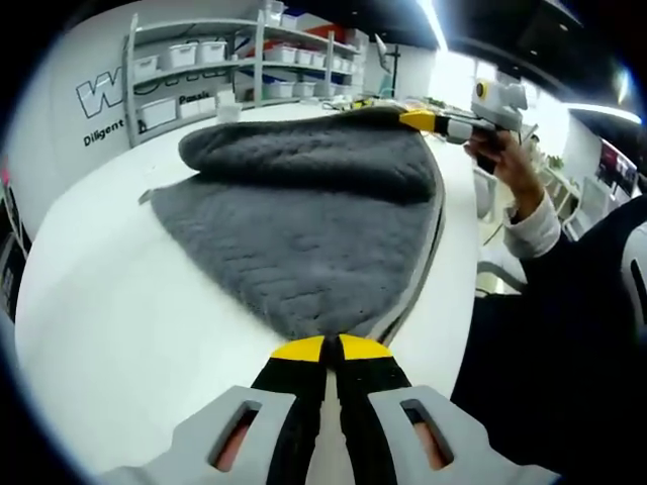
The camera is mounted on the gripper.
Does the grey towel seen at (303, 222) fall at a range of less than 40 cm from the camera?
yes
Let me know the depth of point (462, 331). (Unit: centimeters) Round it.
13
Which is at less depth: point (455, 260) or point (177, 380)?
point (177, 380)
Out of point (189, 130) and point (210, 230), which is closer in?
point (210, 230)
